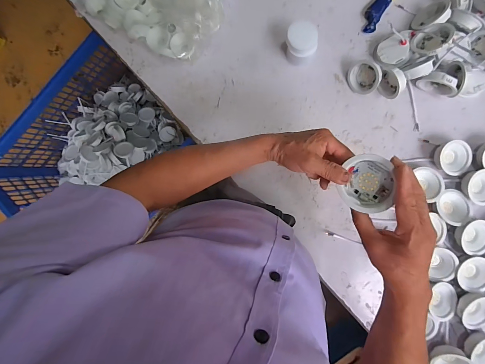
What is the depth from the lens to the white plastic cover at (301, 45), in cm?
57.1
